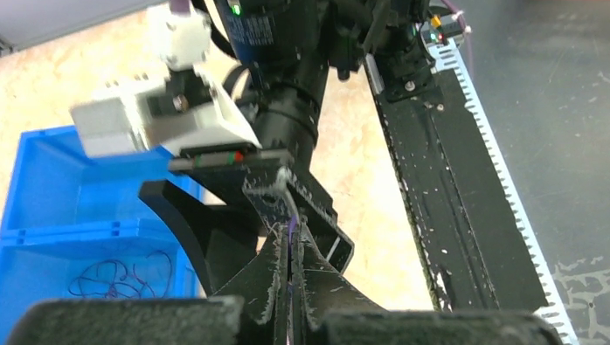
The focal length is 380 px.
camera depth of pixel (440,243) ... 47 centimetres
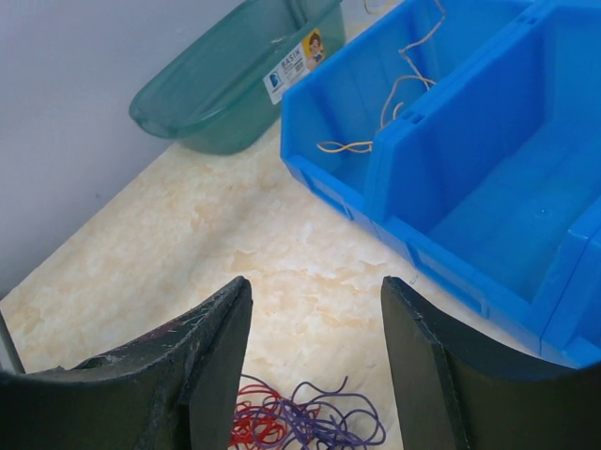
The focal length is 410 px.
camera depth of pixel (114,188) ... 70 centimetres
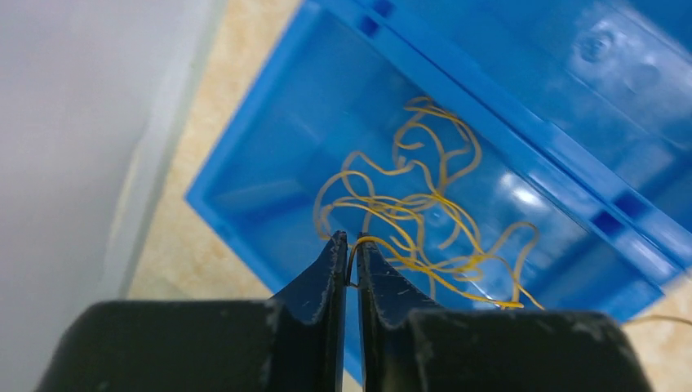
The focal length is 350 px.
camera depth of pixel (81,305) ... 43 centimetres
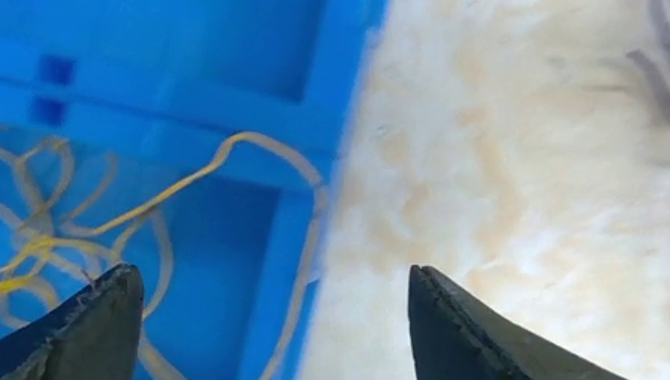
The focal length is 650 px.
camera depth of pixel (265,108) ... 18 centimetres
